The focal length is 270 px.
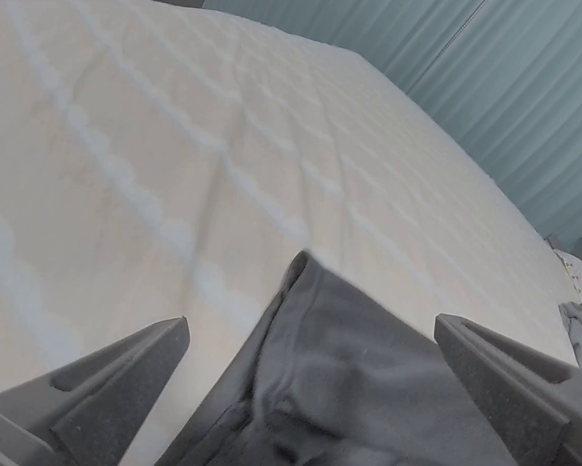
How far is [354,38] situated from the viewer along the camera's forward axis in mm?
1293

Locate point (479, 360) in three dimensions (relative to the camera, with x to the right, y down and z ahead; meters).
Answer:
(0.053, 0.039, 0.065)

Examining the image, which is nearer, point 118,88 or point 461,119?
point 118,88

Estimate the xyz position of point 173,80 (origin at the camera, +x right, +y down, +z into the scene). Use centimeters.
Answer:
(-11.6, -14.2, 22.2)

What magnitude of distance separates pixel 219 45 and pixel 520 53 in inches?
61.47

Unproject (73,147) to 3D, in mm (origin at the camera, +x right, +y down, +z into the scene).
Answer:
(-134, -47, 135)

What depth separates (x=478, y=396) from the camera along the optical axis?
0.210 feet

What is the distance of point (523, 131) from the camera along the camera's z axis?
1101 mm

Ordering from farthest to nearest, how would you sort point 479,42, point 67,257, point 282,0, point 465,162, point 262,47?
point 282,0, point 479,42, point 465,162, point 262,47, point 67,257

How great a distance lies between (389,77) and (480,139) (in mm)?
640

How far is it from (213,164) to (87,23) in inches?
8.84

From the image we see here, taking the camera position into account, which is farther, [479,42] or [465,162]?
[479,42]

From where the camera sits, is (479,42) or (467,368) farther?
(479,42)

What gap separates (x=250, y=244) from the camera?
0.568 feet

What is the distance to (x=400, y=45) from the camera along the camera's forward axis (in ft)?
3.932

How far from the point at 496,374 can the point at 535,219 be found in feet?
6.309

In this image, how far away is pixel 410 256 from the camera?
26.3 cm

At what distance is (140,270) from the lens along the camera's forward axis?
0.417 ft

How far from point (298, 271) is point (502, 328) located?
0.305m

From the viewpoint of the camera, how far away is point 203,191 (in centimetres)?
17.3

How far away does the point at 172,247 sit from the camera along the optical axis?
14.3cm

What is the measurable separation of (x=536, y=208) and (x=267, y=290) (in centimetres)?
187.8

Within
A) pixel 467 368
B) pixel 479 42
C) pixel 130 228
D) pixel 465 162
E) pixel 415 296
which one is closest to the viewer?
pixel 467 368
